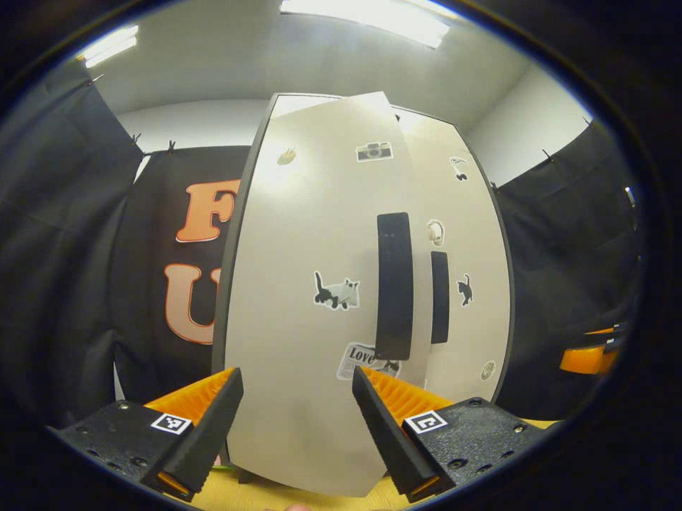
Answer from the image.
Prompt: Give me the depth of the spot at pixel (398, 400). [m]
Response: Maybe 0.10 m.

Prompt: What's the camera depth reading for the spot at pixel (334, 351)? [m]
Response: 0.26 m, roughly.

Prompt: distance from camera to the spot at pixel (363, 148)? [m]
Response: Looks like 0.32 m.

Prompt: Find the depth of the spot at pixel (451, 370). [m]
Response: Maybe 0.30 m.

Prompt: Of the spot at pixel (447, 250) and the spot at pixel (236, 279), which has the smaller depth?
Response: Looks like the spot at pixel (236, 279).

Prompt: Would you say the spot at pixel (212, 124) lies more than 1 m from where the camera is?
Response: yes

